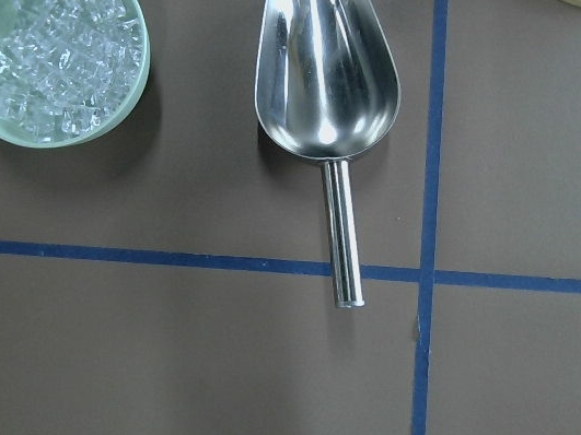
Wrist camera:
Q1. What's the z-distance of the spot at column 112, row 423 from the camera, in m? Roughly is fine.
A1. Approximately 0.38 m.

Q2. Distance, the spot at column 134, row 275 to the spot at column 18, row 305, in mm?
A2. ~92 mm

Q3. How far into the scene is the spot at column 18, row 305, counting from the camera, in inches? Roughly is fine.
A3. Close to 15 in.

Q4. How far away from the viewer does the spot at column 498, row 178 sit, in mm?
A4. The camera is 372 mm from the spot at column 498, row 178.

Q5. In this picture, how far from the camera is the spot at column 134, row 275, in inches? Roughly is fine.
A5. Looks like 15 in.

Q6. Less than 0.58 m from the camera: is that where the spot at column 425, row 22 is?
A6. Yes.

